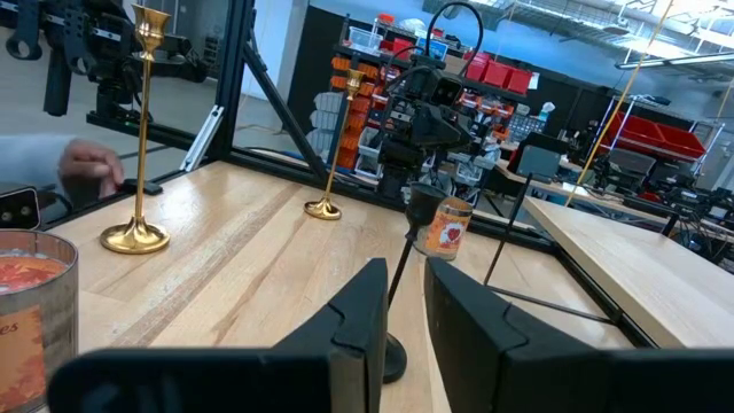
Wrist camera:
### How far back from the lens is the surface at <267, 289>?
0.40 meters

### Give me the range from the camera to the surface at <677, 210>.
2.43 meters

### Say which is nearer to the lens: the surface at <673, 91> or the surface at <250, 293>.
the surface at <250, 293>

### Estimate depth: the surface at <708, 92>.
4.31 meters

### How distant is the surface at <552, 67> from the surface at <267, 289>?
5.11 meters

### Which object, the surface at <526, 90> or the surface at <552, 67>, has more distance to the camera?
the surface at <552, 67>

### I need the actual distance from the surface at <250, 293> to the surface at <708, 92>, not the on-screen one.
5.85 meters

